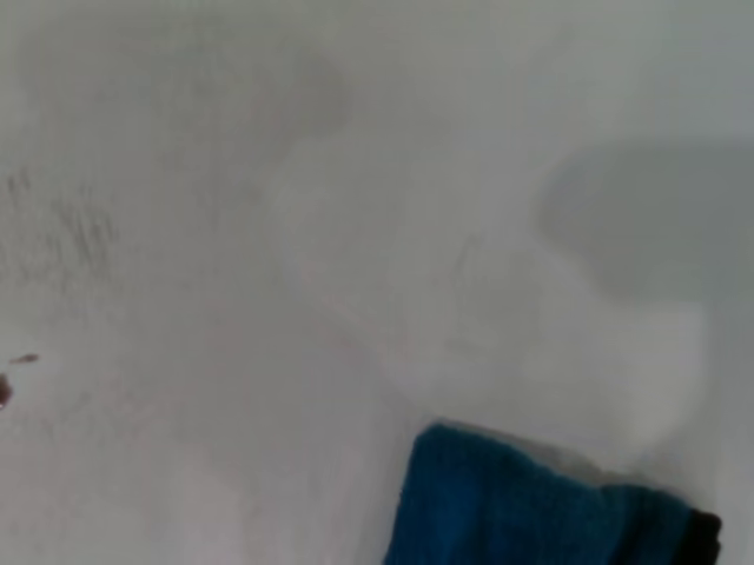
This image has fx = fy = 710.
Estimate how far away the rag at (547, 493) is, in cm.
20.9
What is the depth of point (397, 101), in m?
0.248
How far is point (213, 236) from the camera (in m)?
0.240
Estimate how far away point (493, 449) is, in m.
0.215
